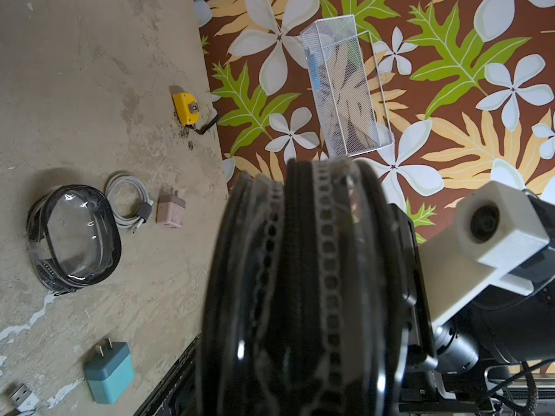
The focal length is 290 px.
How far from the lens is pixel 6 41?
28.4 cm

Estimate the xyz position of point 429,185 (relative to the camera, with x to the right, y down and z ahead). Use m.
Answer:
(0.363, -0.051, 0.667)

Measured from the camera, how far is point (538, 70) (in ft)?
1.879

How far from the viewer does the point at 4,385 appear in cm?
26.8

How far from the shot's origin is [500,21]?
0.574 m

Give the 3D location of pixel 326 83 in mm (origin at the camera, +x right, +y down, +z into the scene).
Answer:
(112, -264, 621)

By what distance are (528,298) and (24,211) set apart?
16.97 inches

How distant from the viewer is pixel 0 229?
0.272 m

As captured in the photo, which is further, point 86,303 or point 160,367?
point 160,367

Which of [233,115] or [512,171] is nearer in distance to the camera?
[512,171]

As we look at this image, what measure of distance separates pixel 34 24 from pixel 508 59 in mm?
822

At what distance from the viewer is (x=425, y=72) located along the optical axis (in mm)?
627

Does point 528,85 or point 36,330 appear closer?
point 36,330

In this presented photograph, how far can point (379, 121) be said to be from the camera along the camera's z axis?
670 millimetres

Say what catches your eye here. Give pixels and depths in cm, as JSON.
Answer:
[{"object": "pink plug", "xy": [171, 210], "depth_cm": 47.0}]

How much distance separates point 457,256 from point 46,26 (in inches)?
18.12

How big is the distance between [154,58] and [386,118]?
512 millimetres

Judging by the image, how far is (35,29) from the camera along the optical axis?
0.312 meters
